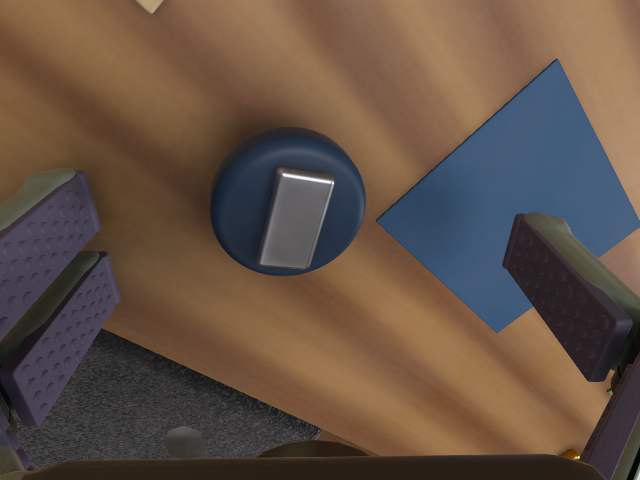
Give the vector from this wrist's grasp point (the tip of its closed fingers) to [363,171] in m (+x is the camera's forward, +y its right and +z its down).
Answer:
(0.019, 0.018, -0.023)

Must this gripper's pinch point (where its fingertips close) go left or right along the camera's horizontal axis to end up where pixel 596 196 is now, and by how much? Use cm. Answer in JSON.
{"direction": "right", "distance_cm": 11.7}

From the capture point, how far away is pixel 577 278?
0.333 ft

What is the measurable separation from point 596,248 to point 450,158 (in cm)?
9.5

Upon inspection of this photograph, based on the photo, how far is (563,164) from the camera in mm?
168

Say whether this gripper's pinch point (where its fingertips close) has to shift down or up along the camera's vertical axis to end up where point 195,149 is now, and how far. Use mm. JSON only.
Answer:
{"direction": "up", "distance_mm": 27}

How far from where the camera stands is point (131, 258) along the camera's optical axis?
0.15 meters

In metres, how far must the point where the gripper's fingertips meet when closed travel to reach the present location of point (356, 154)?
0.04

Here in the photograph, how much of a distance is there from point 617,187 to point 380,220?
102 mm

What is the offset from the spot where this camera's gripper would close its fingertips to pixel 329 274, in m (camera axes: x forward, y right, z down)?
(0.041, 0.007, 0.014)

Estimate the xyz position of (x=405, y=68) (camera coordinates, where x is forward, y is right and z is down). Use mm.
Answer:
(136, 26, -53)

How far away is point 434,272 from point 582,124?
0.08m

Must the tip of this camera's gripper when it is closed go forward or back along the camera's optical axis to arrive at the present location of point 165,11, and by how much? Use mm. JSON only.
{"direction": "back", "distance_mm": 19}

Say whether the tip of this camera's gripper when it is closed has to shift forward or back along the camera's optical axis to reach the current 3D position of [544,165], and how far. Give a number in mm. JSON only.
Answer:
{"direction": "forward", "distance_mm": 34}

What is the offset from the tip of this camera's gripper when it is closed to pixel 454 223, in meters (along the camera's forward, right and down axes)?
(0.040, 0.056, -0.006)

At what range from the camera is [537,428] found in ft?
0.92

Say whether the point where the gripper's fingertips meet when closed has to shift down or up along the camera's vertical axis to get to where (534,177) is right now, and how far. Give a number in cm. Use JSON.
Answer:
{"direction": "up", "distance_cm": 2.4}

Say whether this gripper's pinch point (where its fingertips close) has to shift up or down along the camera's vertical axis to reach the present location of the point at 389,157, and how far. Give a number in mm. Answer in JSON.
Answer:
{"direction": "up", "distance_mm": 28}

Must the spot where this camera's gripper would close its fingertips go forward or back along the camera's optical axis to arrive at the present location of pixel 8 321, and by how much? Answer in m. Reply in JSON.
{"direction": "back", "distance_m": 0.043}

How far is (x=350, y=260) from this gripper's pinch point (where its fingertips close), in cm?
4.3
